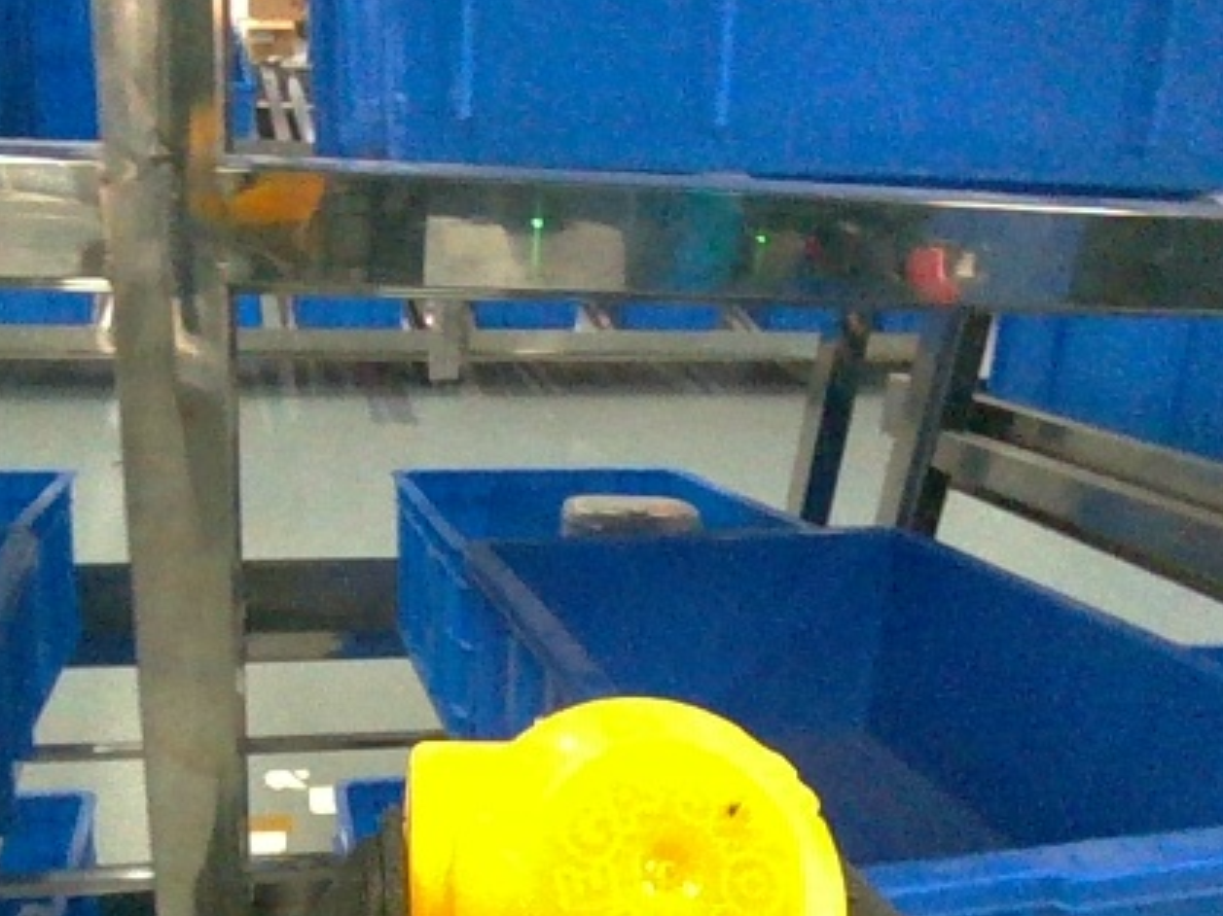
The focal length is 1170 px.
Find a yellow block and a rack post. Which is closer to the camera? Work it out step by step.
Yellow block: at (643, 899), depth ≈ 6.9 cm
Rack post: at (173, 476), depth ≈ 43.1 cm
Compare the depths: 6.9 < 43.1
Answer: yellow block
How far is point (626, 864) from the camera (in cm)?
7.0
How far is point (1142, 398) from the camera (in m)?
1.162
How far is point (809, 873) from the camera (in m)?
0.072
